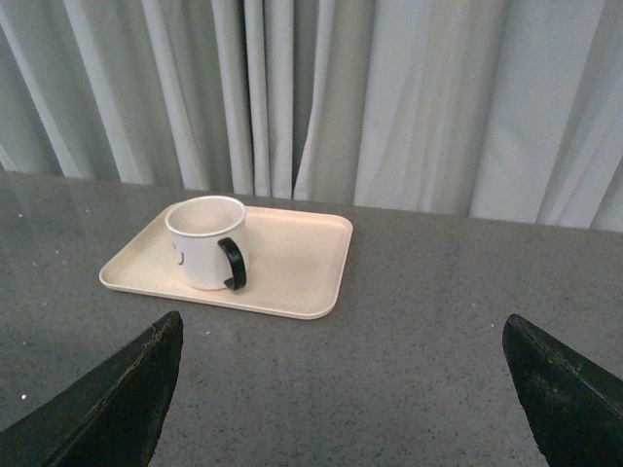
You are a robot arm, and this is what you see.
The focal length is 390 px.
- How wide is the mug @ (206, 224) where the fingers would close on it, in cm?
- 8 cm.
